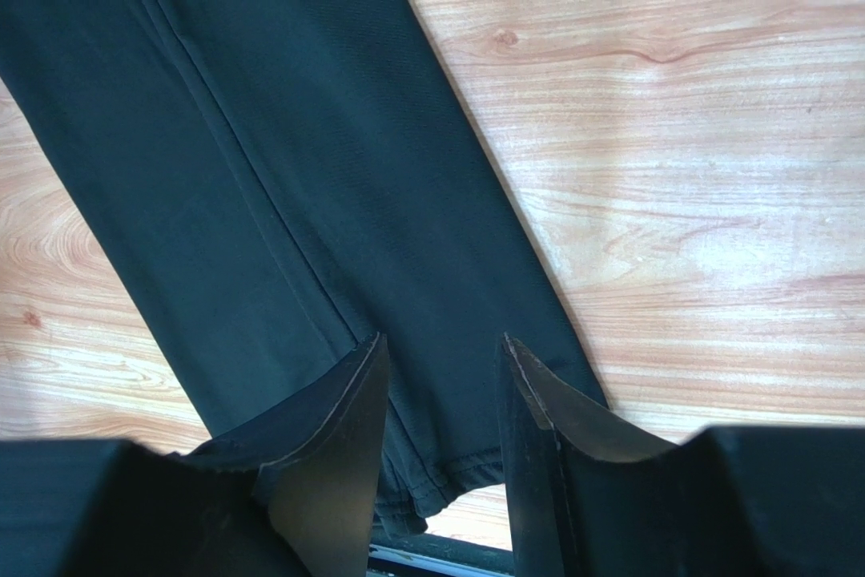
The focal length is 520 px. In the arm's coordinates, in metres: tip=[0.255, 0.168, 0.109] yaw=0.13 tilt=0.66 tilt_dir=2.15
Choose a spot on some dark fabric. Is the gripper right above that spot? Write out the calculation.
Dark fabric: pixel (253, 131)
Where the gripper would land: (508, 267)
Gap right in the image ≈ -0.128 m
Gap up in the image ≈ 0.060 m
Image right, in the arm's axes = (cos(yaw), sin(yaw)) = (cos(0.13), sin(0.13)) = (0.992, 0.130)
Image up, in the arm's axes = (-sin(yaw), cos(yaw)) = (-0.130, 0.992)
Move = gap right · image right + gap up · image up = -0.128 · (0.992, 0.130) + 0.060 · (-0.130, 0.992) = (-0.135, 0.043) m
Target = tip + move = (0.255, 0.168) + (-0.135, 0.043) = (0.120, 0.211) m
Length of the move = √((-0.135)² + 0.043²) = 0.142 m
Lined up (within 0.02 m)? 0.142 ≥ 0.02, so no
